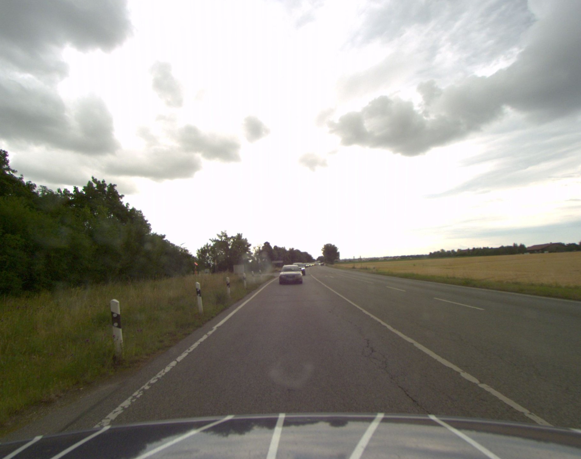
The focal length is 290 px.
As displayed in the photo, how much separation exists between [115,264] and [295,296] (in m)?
16.1

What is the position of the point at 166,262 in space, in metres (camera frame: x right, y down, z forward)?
(-12.53, 3.40, 28.83)

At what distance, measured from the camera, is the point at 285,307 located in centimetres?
1093

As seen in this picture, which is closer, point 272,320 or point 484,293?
point 272,320

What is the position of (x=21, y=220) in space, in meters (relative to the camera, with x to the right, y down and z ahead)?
(-13.70, -0.42, 14.68)

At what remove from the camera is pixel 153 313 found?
9.88 meters

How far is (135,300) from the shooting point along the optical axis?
40.5 feet

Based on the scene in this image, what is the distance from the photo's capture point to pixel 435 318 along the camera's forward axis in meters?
8.15

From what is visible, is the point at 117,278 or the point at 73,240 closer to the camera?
the point at 73,240

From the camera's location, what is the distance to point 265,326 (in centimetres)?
757

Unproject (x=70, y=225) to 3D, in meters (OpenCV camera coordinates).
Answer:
(-14.01, -0.21, 18.34)

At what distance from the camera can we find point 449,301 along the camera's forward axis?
11340 mm

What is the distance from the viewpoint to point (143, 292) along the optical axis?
15.5m

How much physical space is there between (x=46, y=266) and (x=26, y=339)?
12179mm

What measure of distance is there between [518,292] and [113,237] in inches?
987

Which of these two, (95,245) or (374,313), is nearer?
(374,313)

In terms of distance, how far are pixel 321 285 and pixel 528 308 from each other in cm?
1273

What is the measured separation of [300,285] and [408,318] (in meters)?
12.8

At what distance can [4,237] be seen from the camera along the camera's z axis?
39.4ft

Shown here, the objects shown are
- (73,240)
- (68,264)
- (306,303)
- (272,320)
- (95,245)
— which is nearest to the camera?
(272,320)

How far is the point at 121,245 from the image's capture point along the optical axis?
22338mm

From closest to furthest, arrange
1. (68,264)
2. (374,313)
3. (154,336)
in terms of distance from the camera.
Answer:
(154,336) < (374,313) < (68,264)

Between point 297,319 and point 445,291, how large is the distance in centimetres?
986
